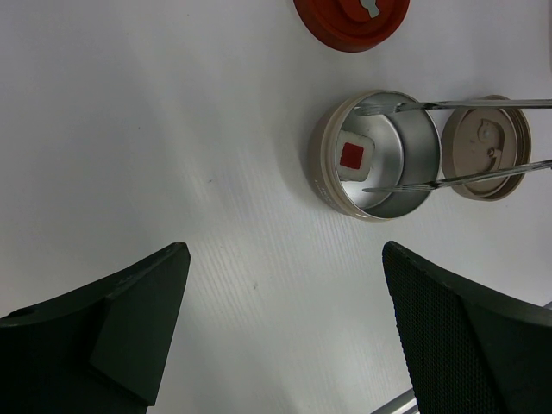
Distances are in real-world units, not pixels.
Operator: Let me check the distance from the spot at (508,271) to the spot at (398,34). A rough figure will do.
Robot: Roughly 315mm in a straight line.
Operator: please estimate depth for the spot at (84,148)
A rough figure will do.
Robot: Approximately 256mm.
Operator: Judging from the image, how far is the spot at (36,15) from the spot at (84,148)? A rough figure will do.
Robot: Around 97mm.
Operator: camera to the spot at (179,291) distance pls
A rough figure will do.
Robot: The camera is 139mm from the spot at (179,291).
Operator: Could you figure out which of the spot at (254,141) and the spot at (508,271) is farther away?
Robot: The spot at (508,271), by depth.
